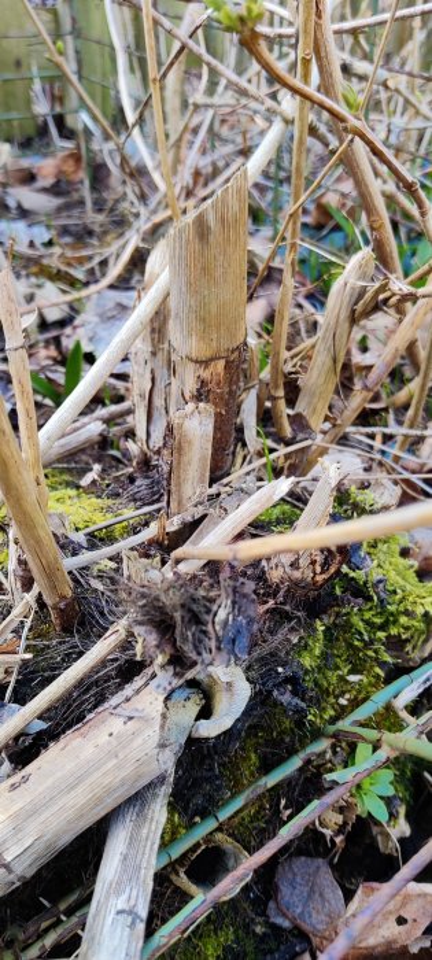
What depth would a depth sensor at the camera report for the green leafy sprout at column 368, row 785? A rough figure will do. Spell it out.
thirty centimetres

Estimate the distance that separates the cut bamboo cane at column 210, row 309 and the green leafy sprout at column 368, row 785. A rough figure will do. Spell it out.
sixteen centimetres

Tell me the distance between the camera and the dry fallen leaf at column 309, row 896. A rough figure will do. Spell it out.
thirty centimetres

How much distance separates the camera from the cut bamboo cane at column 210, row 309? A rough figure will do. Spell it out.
twenty-nine centimetres

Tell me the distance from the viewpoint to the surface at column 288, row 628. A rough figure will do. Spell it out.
thirty-one centimetres

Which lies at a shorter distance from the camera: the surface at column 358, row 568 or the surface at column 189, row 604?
the surface at column 189, row 604

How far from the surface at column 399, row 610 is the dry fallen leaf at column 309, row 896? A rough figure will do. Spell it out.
ten centimetres

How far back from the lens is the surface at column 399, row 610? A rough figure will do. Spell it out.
thirty-four centimetres

